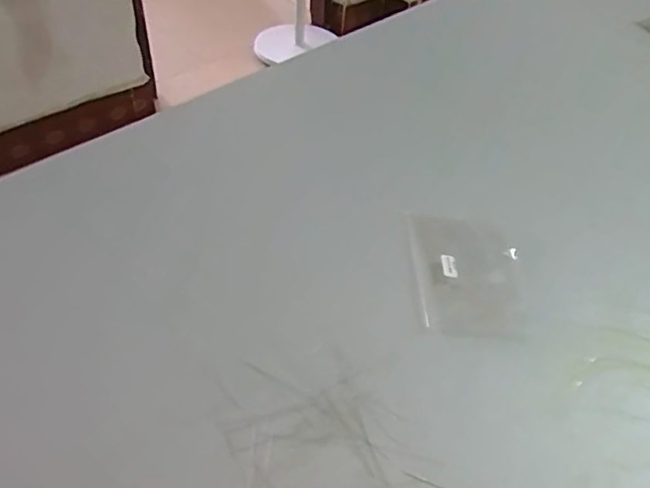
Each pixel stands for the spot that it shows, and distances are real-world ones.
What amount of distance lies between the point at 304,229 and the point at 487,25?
34.6cm

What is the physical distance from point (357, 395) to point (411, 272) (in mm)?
99

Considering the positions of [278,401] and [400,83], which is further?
[400,83]

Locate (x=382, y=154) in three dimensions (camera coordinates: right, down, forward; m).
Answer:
(0.074, -0.116, 0.699)

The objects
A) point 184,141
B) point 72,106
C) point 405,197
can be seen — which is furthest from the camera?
point 72,106

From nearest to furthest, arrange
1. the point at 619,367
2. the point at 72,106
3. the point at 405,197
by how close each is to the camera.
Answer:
the point at 619,367 < the point at 405,197 < the point at 72,106

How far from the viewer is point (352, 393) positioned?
31.2 cm

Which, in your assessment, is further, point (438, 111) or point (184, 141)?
point (438, 111)

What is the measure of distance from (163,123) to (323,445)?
13.56 inches

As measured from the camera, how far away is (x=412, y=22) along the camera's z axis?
65.4 centimetres

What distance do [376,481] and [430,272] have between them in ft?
0.486

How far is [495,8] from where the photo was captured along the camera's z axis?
69.1cm

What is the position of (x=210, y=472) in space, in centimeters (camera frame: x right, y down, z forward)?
(-5.8, 11.6, 27.6)

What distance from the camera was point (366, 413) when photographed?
0.306 m

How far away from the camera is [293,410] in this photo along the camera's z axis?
0.994ft

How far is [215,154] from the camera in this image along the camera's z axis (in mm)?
599

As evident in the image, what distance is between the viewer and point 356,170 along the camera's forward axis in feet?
2.289

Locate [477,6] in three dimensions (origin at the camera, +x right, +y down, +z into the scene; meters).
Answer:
(0.194, -0.301, 0.688)

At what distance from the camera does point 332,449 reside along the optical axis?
0.291 meters

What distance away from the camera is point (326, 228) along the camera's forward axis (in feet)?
2.385

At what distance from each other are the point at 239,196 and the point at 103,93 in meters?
1.069

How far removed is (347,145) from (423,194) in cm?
12.9

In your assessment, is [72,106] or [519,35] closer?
[519,35]
